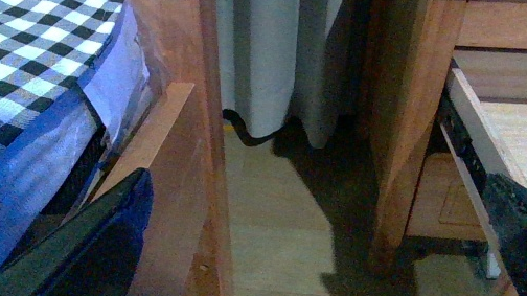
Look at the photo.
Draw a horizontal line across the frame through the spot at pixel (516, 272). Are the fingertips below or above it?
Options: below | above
above
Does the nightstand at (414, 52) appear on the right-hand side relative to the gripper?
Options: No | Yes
Yes
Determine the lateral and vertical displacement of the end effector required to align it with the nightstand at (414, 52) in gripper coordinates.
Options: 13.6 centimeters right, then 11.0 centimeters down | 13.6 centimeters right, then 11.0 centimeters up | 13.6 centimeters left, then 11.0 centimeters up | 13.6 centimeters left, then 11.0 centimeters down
13.6 centimeters right, then 11.0 centimeters down
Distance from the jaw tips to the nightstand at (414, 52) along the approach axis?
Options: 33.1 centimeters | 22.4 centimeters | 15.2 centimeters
33.1 centimeters
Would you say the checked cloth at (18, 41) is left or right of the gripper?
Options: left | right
left
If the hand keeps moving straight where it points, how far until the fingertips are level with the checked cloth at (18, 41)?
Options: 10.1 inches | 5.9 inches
5.9 inches
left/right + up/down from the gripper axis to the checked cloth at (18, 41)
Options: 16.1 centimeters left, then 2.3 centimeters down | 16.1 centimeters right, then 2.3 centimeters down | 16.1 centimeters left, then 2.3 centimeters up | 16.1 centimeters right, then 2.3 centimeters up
16.1 centimeters left, then 2.3 centimeters down
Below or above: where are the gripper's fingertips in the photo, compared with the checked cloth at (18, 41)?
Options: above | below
below
